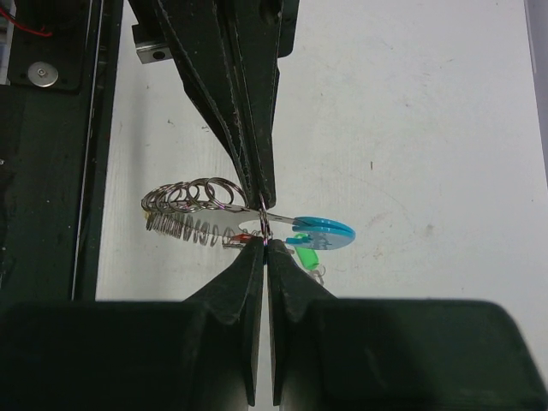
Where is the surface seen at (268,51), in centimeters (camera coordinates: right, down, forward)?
(-0.1, -5.6, 12.3)

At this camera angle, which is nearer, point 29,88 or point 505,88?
point 29,88

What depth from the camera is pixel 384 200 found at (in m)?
0.483

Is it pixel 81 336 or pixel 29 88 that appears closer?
pixel 81 336

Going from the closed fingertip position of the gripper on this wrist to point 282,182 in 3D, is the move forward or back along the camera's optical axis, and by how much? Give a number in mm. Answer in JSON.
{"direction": "forward", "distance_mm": 293}

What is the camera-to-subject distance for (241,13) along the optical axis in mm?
115

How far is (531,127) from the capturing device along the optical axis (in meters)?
0.597

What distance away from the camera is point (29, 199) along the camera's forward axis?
1.162 ft

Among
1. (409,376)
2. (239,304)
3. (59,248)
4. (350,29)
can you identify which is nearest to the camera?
(409,376)

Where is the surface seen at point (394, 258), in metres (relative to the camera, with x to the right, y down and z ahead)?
(0.171, 0.075, 0.471)

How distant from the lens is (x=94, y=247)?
369 mm

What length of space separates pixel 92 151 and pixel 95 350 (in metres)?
0.410

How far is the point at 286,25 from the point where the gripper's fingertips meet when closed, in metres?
0.106

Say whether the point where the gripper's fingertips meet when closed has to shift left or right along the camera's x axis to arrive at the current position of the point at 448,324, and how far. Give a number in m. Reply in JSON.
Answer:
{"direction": "right", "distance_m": 0.020}

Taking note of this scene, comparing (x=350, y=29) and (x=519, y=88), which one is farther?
(x=519, y=88)

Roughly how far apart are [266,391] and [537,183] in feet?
1.849

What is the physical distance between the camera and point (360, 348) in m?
0.030

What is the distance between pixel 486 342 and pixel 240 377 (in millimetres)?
46

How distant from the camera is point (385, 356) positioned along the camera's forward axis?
30mm

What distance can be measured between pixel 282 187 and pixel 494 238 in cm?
36.0

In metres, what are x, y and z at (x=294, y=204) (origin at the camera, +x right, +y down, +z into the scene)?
(0.029, 0.000, 0.441)

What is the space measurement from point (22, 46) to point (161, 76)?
14.8cm

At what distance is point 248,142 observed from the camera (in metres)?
0.139

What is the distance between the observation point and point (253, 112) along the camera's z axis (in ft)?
0.432

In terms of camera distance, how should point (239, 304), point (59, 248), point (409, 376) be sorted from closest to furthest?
1. point (409, 376)
2. point (239, 304)
3. point (59, 248)

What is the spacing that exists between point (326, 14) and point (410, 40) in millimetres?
151

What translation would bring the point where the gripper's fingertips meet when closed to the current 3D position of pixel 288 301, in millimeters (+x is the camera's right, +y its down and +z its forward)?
(7, 4, -71)
